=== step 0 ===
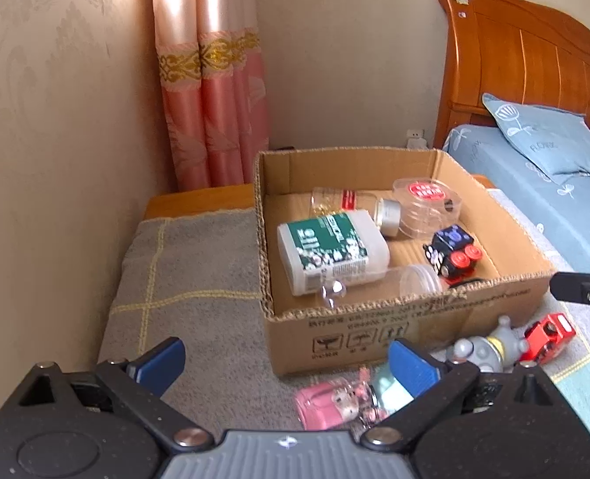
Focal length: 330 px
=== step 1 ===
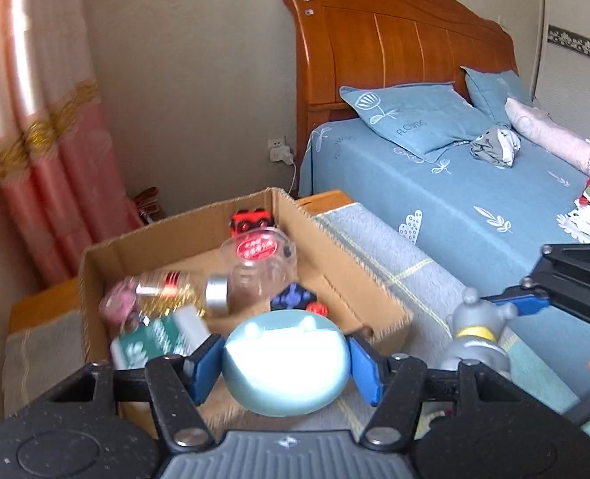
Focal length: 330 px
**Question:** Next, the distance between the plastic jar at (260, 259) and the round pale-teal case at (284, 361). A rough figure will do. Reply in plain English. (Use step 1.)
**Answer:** Approximately 20 centimeters.

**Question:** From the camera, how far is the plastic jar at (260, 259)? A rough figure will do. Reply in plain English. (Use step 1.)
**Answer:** Estimated at 33 centimeters.

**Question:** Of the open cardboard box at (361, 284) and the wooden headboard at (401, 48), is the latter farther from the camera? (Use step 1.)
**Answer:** Yep.

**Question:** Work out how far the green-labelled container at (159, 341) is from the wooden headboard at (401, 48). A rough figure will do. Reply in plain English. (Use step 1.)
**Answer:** Straight line: 144 centimeters.

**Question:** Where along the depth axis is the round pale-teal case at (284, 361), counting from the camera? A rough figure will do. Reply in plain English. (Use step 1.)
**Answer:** I'd say 13 centimeters.

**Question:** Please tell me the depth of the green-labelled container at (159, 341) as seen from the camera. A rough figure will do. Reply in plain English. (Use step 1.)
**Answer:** Roughly 24 centimeters.

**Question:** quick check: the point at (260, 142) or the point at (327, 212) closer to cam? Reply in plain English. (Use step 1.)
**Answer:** Pretty sure it's the point at (327, 212).

